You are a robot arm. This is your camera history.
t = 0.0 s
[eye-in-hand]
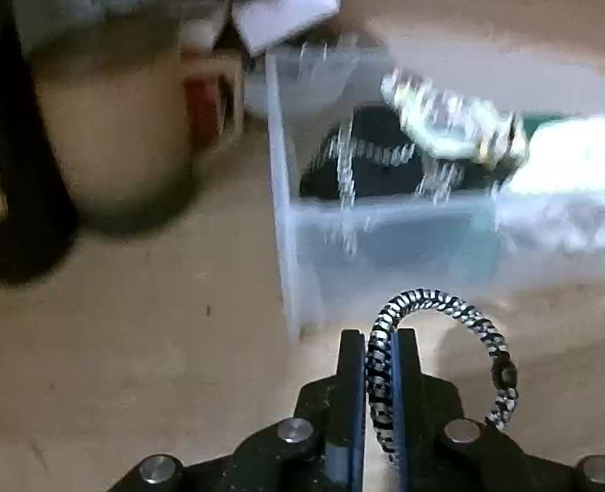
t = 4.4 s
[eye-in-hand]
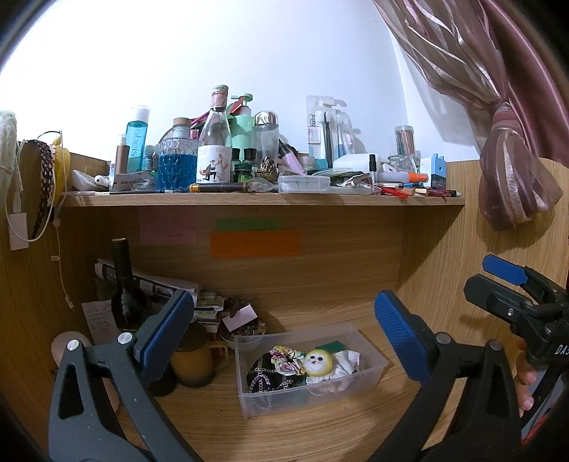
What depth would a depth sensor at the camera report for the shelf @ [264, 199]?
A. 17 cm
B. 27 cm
B
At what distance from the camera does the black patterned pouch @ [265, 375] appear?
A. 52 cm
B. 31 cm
B
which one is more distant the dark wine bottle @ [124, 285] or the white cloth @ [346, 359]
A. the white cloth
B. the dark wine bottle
A
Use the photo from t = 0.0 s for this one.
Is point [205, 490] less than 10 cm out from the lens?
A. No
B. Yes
B
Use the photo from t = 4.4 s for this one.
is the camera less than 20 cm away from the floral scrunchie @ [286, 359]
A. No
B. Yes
A
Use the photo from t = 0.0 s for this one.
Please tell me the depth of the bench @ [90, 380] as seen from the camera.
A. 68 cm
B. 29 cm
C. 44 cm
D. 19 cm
D
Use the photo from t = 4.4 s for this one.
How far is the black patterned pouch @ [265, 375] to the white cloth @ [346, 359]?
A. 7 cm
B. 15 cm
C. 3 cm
B
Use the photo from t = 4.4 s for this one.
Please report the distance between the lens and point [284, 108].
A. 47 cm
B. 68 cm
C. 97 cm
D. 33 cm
A
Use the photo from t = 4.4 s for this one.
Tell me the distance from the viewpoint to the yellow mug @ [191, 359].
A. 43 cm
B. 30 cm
B
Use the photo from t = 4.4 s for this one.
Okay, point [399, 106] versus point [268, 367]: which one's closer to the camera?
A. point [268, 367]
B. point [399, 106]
A
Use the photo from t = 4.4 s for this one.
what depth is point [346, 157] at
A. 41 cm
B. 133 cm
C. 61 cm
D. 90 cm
A
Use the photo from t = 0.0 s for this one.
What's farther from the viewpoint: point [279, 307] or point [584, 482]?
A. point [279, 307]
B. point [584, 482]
A
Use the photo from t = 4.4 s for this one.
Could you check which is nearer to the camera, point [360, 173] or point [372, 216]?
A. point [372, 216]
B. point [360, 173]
B
